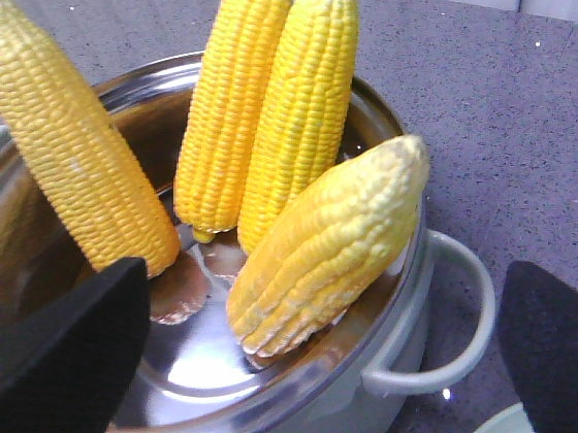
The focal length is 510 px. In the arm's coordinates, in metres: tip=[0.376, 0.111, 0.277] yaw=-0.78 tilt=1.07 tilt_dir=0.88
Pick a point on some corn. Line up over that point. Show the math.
Corn: pixel (81, 162)
Going straight down, the gripper lands: below the image
Error right in the image ≈ -0.144 m
Error up in the image ≈ 0.122 m
Image right, in the arm's axes = (cos(yaw), sin(yaw)) = (cos(-0.78), sin(-0.78)) = (0.711, -0.703)
Image up, in the arm's axes = (-sin(yaw), cos(yaw)) = (0.703, 0.711)
Move = error right × image right + error up × image up = -0.144 × (0.711, -0.703) + 0.122 × (0.703, 0.711) = (-0.017, 0.188) m
Target = tip + move = (0.376, 0.111) + (-0.017, 0.188) = (0.359, 0.299) m
Distance to move = √((-0.017)² + 0.188²) = 0.189 m
Already lined up (within 0.02 m)? 0.189 ≥ 0.02, so no
